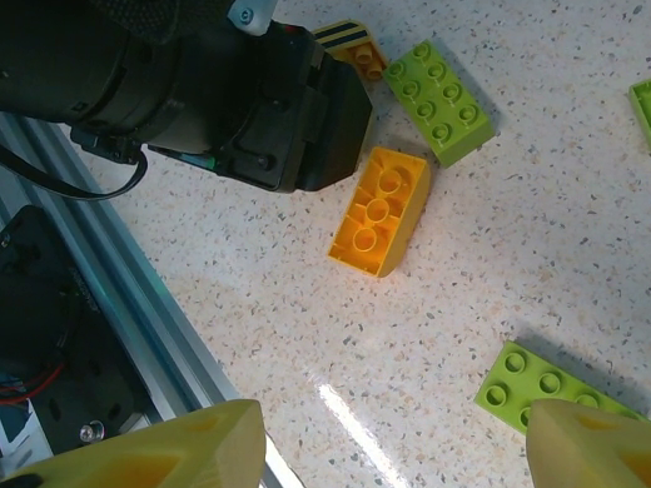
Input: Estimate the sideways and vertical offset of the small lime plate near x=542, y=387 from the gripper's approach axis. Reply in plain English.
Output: The in-plane displacement from the gripper axis to the small lime plate near x=542, y=387 amounts to 6.3cm to the right and 7.3cm down.
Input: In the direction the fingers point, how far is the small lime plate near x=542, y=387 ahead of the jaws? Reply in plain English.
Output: Only counting the approach direction, the small lime plate near x=542, y=387 is forward of the fingertip plane by 8.8cm.
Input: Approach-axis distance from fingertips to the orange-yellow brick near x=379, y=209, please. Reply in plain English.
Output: The approach depth from the fingertips to the orange-yellow brick near x=379, y=209 is about 16.6cm.
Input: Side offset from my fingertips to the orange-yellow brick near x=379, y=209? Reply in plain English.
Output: Lining my fingers up with the orange-yellow brick near x=379, y=209 takes a sideways move of 0.6cm to the left.
